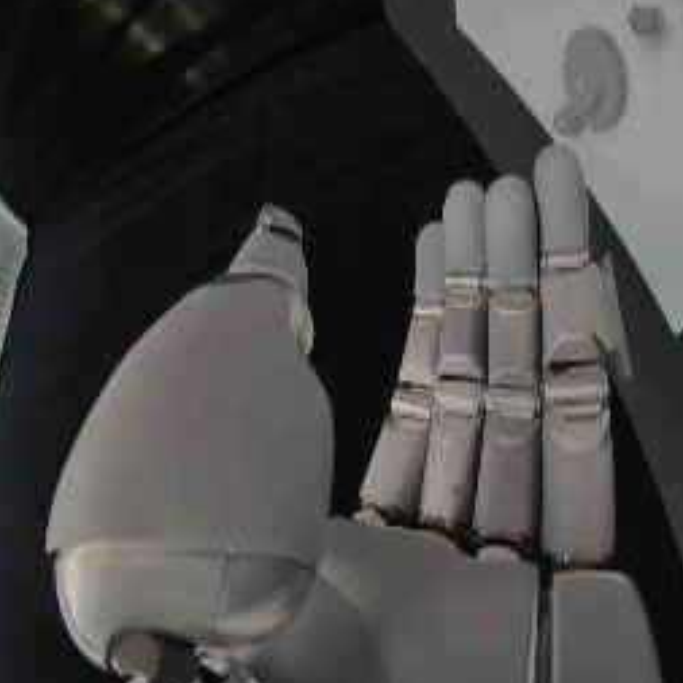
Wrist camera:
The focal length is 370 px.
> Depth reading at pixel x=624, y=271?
The z-distance from the camera to pixel x=624, y=271 is 19.9 cm.
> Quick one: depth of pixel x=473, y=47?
The distance between the camera and pixel x=473, y=47 comes out to 28.3 cm.
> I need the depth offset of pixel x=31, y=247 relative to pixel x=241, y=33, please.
Pixel x=31, y=247 is farther from the camera than pixel x=241, y=33 by 35.9 cm.
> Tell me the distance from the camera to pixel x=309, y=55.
Pixel x=309, y=55 sits 118.4 cm from the camera.
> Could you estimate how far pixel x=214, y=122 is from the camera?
Pixel x=214, y=122 is at a depth of 122.2 cm.
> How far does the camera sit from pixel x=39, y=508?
Looking through the camera, pixel x=39, y=508 is about 99.4 cm away.
